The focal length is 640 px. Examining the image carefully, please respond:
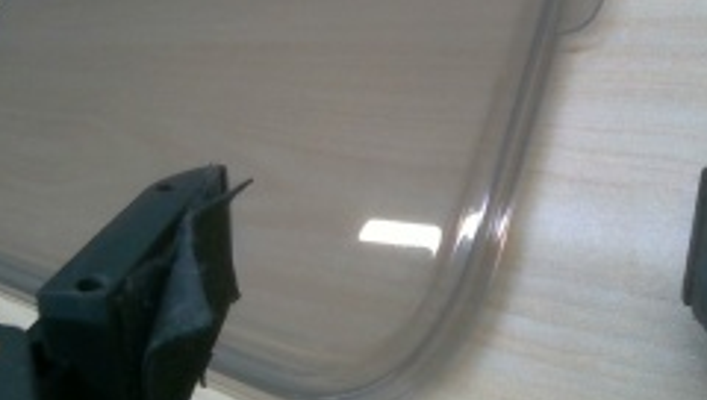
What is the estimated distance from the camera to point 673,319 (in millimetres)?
120

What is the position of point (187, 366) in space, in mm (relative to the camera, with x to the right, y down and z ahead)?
(-19, 19, 76)

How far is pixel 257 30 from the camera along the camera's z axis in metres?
0.221

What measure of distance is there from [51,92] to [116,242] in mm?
233

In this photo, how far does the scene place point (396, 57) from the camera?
183 millimetres

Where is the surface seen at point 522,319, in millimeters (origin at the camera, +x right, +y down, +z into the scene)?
(36, 25, 136)

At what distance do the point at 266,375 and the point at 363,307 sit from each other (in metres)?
0.031

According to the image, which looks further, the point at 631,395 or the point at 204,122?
the point at 204,122

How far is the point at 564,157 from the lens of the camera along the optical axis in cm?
14.4

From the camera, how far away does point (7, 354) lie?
0.210 feet

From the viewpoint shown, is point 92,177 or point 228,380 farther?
point 92,177

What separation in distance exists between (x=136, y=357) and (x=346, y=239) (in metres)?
0.100

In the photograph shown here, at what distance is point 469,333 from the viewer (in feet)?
0.462

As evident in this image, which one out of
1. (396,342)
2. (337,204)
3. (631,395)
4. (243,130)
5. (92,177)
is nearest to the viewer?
(631,395)

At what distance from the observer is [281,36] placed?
0.700 ft

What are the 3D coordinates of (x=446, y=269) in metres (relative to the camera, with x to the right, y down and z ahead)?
(0.022, 0.016, 0.150)

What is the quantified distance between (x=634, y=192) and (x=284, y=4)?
137 mm

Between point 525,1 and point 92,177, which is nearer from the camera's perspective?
point 525,1

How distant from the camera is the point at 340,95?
18.9 centimetres

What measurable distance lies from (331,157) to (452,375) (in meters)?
0.071

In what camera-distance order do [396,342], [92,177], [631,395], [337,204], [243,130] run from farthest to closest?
[92,177]
[243,130]
[337,204]
[396,342]
[631,395]

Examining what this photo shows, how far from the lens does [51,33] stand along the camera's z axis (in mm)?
301
